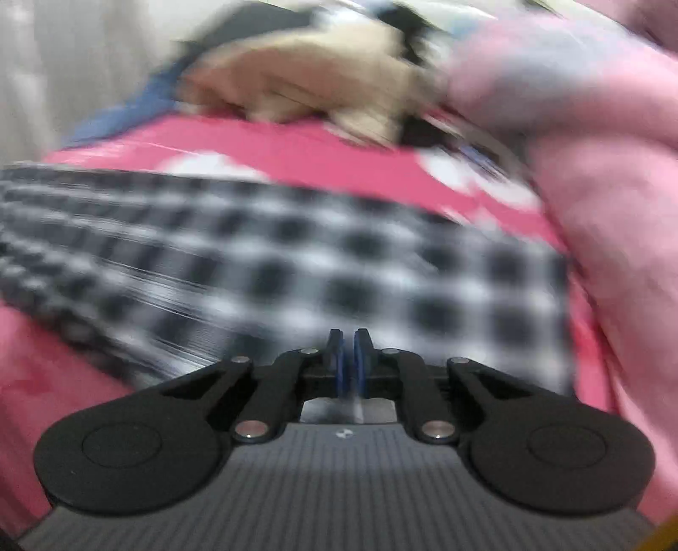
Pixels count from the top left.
distance from camera to pixel (510, 135)?
A) 360 millimetres
B) 580 millimetres
Answer: A
Guess how far pixel (267, 134) is from the lens.
A) 293 millimetres
B) 450 millimetres
C) 191 millimetres
D) 124 millimetres
Answer: B
What distance separates pixel (211, 266) from the camera?
A) 428 millimetres
B) 725 millimetres
C) 253 millimetres
Answer: C
